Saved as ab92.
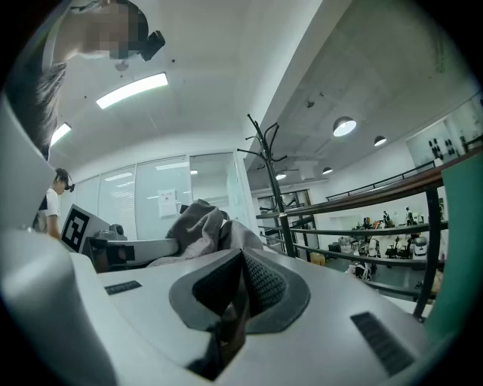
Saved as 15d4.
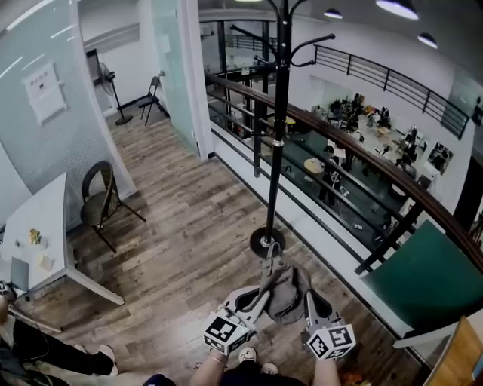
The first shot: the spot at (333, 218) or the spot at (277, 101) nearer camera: the spot at (277, 101)
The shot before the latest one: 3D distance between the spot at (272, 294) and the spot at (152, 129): 3.17 meters
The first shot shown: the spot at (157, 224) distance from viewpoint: 1.66 meters
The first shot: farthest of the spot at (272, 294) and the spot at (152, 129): the spot at (152, 129)
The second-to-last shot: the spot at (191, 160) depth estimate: 2.12 meters
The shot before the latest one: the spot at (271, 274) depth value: 0.06 meters
